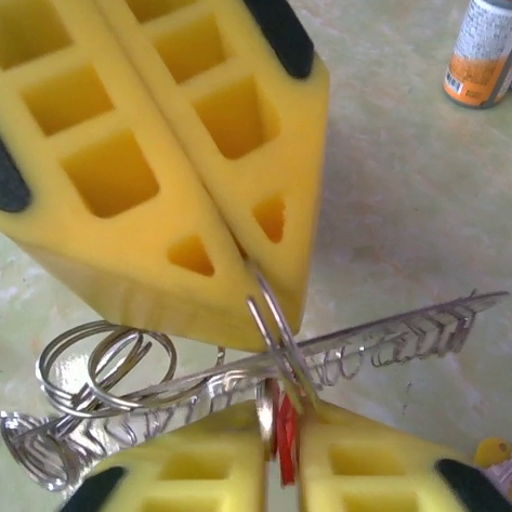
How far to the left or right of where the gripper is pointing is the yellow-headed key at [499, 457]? It comes to 0.114 m right.
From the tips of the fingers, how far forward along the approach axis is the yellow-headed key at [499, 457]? Estimated 0.081 m.
